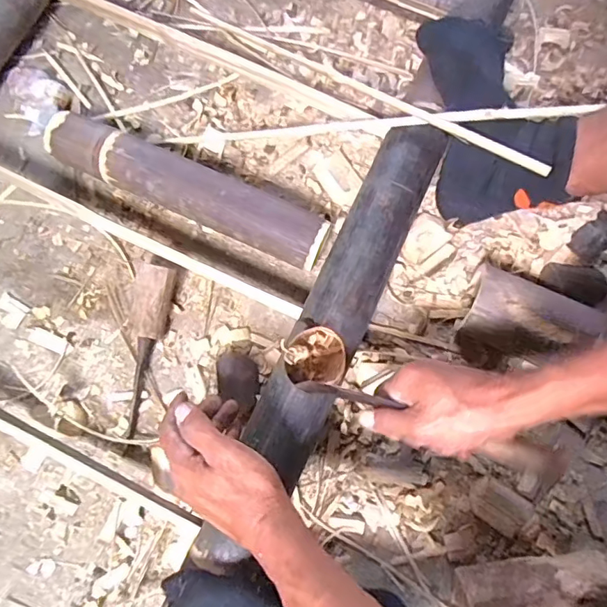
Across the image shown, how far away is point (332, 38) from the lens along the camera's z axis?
0.646 meters

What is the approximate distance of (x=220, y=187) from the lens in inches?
21.38

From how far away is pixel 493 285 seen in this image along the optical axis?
519 mm

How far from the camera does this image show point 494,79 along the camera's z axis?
1.796ft

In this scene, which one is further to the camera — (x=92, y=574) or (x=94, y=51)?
(x=94, y=51)

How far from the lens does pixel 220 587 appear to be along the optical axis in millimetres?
435

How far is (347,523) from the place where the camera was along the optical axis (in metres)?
0.525

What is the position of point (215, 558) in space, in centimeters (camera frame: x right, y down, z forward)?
(-7.7, 22.4, 45.0)

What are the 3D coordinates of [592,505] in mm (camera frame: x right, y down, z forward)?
(302, 211, 535)

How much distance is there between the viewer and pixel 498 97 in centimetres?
54.0

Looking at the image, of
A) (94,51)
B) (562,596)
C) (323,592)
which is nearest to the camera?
(323,592)

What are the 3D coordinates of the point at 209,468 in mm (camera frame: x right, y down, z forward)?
(-73, 129, 402)

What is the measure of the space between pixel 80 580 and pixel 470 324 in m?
0.474

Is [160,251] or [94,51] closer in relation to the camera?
[160,251]

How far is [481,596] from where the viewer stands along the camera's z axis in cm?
47.0

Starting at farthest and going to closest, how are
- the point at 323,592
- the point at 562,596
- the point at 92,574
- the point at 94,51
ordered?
the point at 94,51 > the point at 92,574 > the point at 562,596 > the point at 323,592

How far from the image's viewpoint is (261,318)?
1.889 ft

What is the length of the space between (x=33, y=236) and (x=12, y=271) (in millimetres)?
45

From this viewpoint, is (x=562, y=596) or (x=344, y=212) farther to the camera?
(x=344, y=212)

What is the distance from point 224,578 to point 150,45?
1.975 feet

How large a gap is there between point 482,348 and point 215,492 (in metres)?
0.330

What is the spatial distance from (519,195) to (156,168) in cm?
37.4

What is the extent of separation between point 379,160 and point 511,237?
17.9 centimetres
